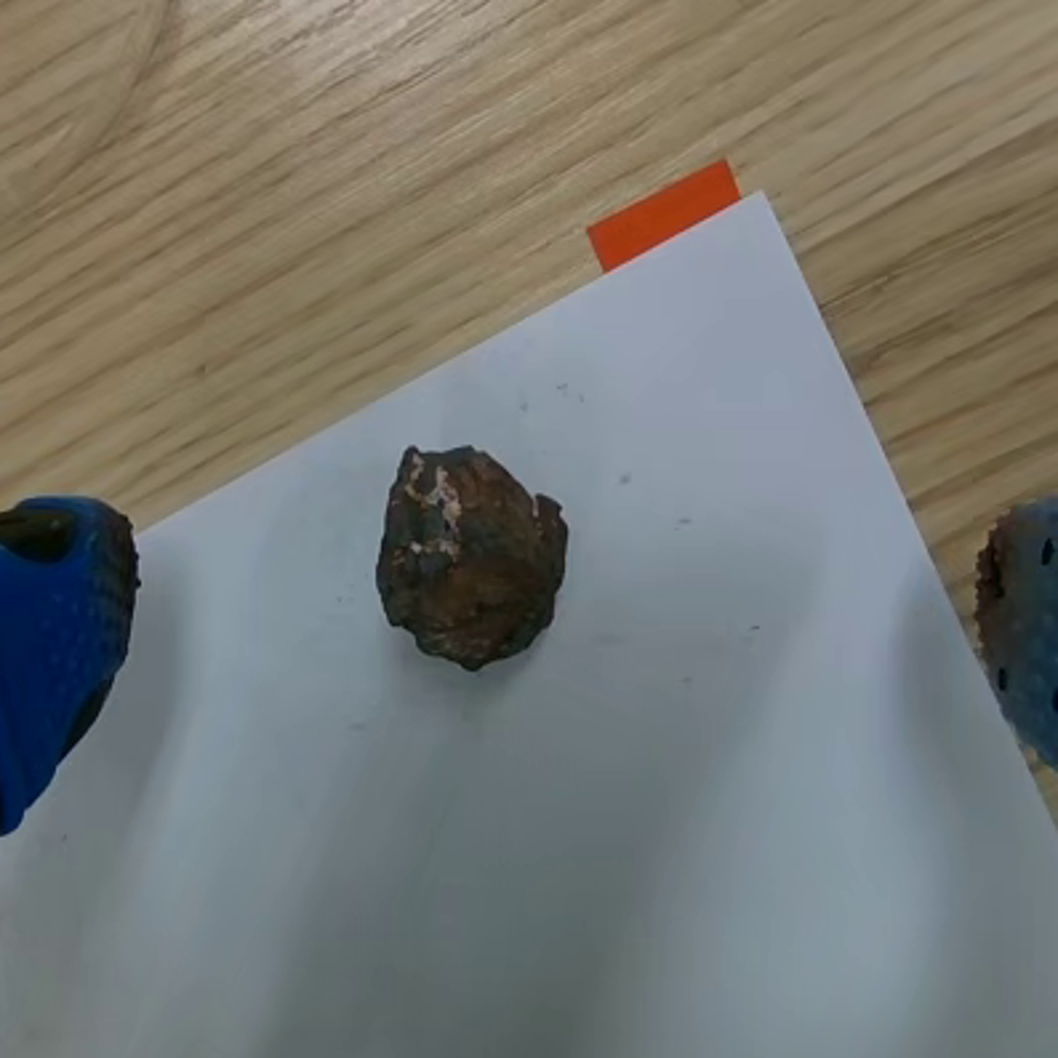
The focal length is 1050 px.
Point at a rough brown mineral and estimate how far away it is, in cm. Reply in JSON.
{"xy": [473, 560], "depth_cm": 11.6}
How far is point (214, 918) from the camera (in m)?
0.144
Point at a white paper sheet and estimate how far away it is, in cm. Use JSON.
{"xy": [672, 904], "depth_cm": 14.6}
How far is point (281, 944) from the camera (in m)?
0.145
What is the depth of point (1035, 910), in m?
0.148
